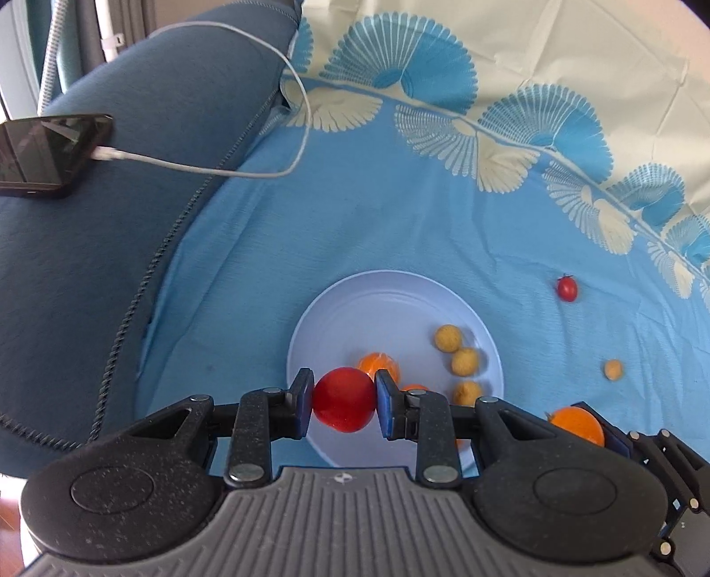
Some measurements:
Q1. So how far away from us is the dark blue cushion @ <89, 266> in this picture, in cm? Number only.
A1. 17.3

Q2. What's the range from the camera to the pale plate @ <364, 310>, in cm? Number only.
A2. 30.1

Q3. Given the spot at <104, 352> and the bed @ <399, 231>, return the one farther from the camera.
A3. bed @ <399, 231>

